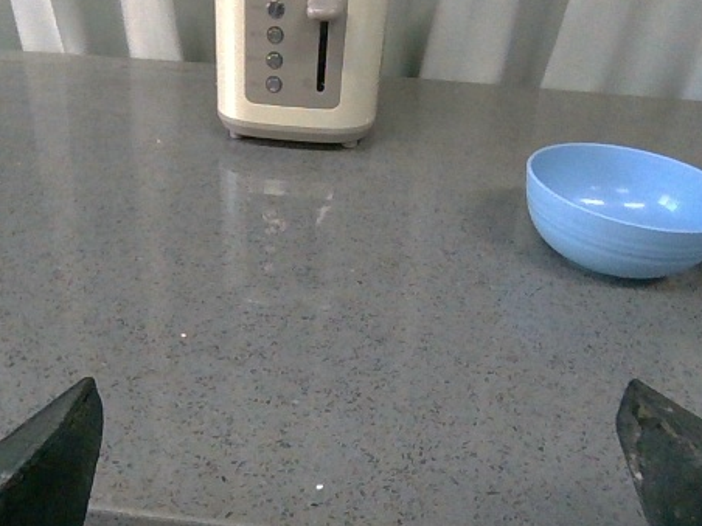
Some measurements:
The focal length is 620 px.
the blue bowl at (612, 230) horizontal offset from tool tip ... 17.6 centimetres to the right.
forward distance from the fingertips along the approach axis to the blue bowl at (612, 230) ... 24.5 centimetres.
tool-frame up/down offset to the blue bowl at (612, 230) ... 8.9 centimetres down.
